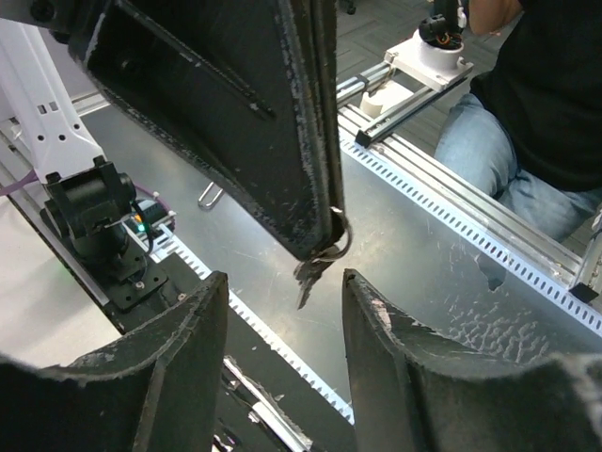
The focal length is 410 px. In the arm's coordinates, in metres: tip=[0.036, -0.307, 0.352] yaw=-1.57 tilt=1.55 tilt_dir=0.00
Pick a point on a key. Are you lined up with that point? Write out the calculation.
Key: pixel (309, 268)
Where the gripper would land, going straight down: (285, 278)
Offset right in the picture ≈ 0.004 m
Offset up in the picture ≈ -0.017 m (measured in the arm's xy plane; from this camera angle, the point appears above the landing spot)
Picture right, in the arm's axes = (cos(yaw), sin(yaw)) = (cos(-1.57), sin(-1.57)) = (0.001, -1.000)
Picture up, in the arm's axes = (-sin(yaw), cos(yaw)) = (1.000, 0.001)
Move = offset right × picture right + offset up × picture up = 0.004 × (0.001, -1.000) + (-0.017) × (1.000, 0.001) = (-0.017, -0.004) m
Goal = tip + move = (0.036, -0.307) + (-0.017, -0.004) = (0.019, -0.311) m
Distance to move = √((-0.017)² + (-0.004)²) = 0.017 m
Lined up (within 0.02 m)? 0.017 < 0.02, so yes
